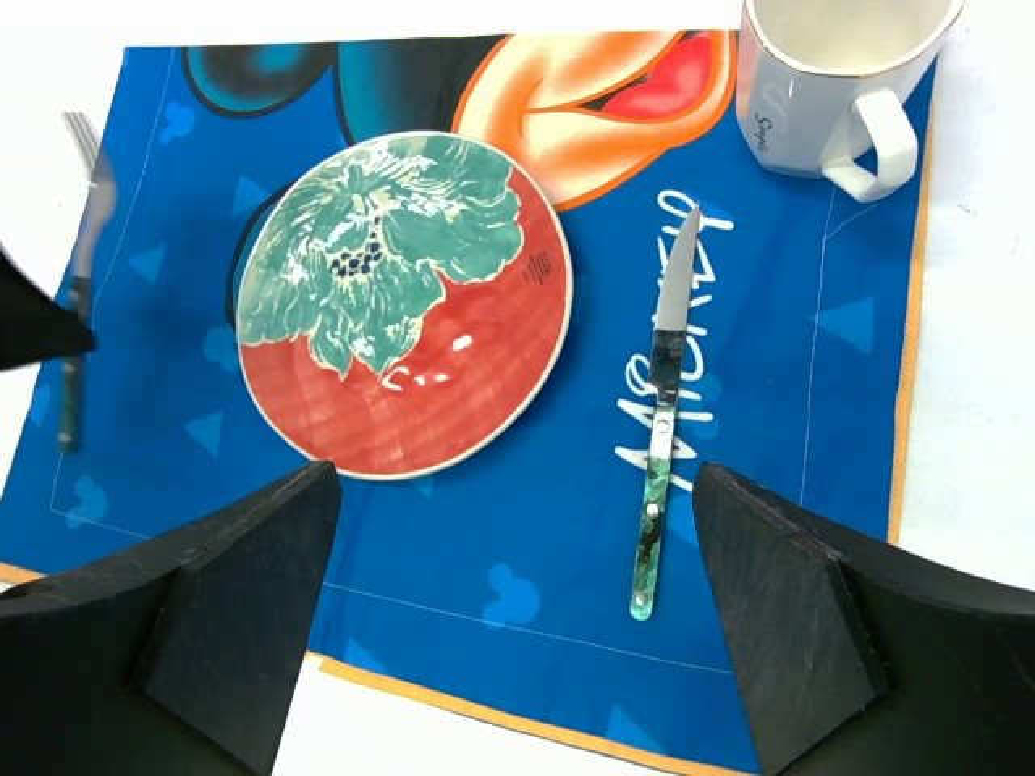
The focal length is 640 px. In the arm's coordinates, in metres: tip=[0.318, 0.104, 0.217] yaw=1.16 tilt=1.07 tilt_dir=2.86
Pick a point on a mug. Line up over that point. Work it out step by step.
Mug: at (833, 83)
Where the gripper would land: (610, 496)
Gap right in the image: about 0.109 m
Gap up in the image: about 0.163 m
Image right, in the arm's axes = (cos(yaw), sin(yaw)) = (cos(1.16), sin(1.16)) = (0.399, 0.917)
Image up, in the arm's axes = (-sin(yaw), cos(yaw)) = (-0.917, 0.399)
Move = gap right * image right + gap up * image up = 0.109 * (0.399, 0.917) + 0.163 * (-0.917, 0.399) = (-0.106, 0.165) m
Target = tip + move = (0.318, 0.104) + (-0.106, 0.165) = (0.212, 0.269) m
Length of the move = sqrt((-0.106)^2 + 0.165^2) = 0.196 m
Lined up to begin with (within 0.02 m)? 0.196 >= 0.02, so no
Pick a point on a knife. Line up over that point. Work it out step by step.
Knife: at (662, 406)
Where the gripper would land: (610, 496)
Gap right in the image: about 0.030 m
Gap up in the image: about 0.048 m
Image right, in the arm's axes = (cos(yaw), sin(yaw)) = (cos(1.16), sin(1.16)) = (0.399, 0.917)
Image up, in the arm's axes = (-sin(yaw), cos(yaw)) = (-0.917, 0.399)
Move = gap right * image right + gap up * image up = 0.030 * (0.399, 0.917) + 0.048 * (-0.917, 0.399) = (-0.032, 0.047) m
Target = tip + move = (0.318, 0.104) + (-0.032, 0.047) = (0.286, 0.151) m
Length of the move = sqrt((-0.032)^2 + 0.047^2) = 0.057 m
Lined up to begin with (within 0.02 m)? 0.057 >= 0.02, so no
